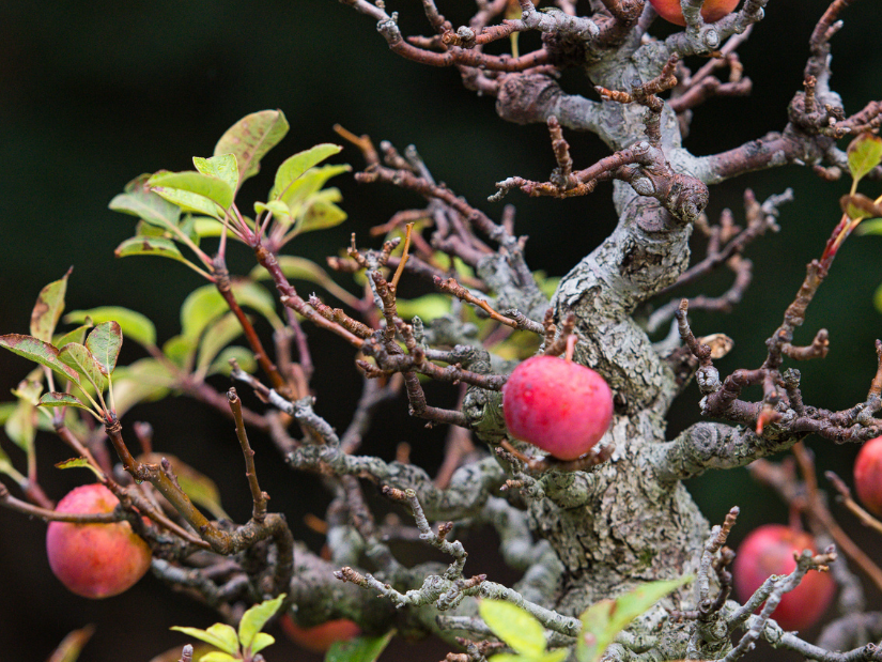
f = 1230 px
Q: Let me know the depth of pixel (629, 496). Tell me briefly.
A: It's 55.4cm away.
Q: Looking at this photo, is the ripe red apple seen at (95, 547) or pixel (222, 327) farther from where the picture was taken? Tell me briefly.
A: Looks like pixel (222, 327).
Q: Find the depth of pixel (624, 416). Tell me briefly.
A: Roughly 56.3cm from the viewpoint.
Q: Give the depth of pixel (753, 448) relative to the camera. Tell me briefly.
A: I'd estimate 49.6cm.
